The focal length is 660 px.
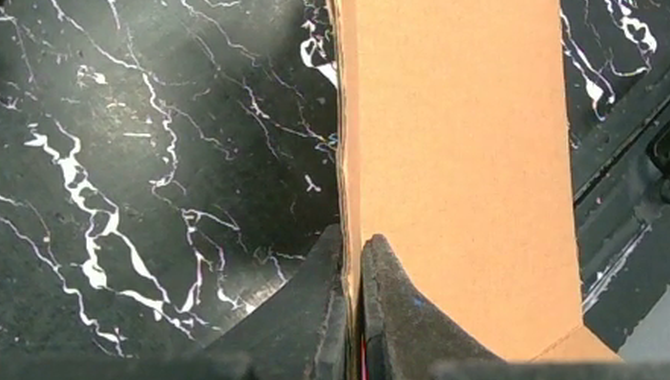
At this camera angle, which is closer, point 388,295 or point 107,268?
point 388,295

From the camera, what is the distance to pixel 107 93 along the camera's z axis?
1.482 ft

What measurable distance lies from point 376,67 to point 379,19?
1.3 cm

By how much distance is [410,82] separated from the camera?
179mm

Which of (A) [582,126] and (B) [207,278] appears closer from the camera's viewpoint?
(B) [207,278]

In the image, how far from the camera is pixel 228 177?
474 millimetres

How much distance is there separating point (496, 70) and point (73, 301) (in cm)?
34.2

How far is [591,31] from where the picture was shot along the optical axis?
568mm

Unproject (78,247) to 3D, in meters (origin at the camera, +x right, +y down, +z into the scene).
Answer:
(-0.169, 0.037, 0.444)

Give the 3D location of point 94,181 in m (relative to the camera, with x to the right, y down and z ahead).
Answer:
(-0.160, -0.006, 0.448)

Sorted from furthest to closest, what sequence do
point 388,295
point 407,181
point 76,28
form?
point 76,28, point 407,181, point 388,295

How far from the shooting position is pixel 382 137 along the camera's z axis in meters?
0.171

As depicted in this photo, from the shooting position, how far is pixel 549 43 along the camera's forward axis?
0.769 ft

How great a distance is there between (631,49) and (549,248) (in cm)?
42.6

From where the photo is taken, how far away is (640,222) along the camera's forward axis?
0.576 m

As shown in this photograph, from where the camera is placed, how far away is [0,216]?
0.431m

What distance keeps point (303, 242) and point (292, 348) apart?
40.8 cm

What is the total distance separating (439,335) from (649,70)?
0.584 metres

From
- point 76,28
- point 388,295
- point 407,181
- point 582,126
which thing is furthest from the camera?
point 582,126

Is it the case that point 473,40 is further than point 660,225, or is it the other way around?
point 660,225

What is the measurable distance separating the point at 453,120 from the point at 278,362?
0.130 meters

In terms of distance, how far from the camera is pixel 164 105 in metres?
0.462

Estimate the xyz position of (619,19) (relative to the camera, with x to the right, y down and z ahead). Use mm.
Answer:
(258, -155, 577)
